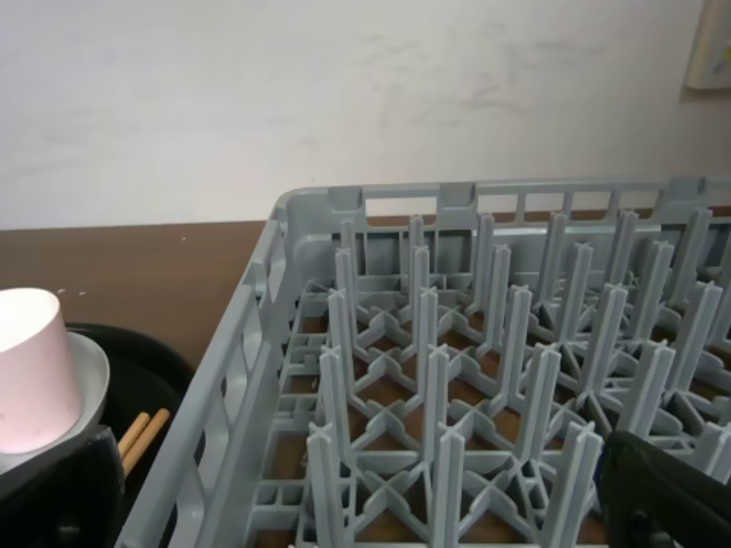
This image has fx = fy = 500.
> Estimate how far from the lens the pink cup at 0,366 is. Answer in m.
Maybe 0.262 metres.
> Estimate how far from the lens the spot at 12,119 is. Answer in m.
Maybe 0.575 metres.
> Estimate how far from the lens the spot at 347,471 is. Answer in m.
Maybe 0.276 metres.
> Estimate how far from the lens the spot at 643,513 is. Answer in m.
Maybe 0.082 metres.
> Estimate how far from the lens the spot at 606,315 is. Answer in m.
Maybe 0.299 metres.
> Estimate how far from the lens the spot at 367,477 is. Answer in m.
Maybe 0.268 metres.
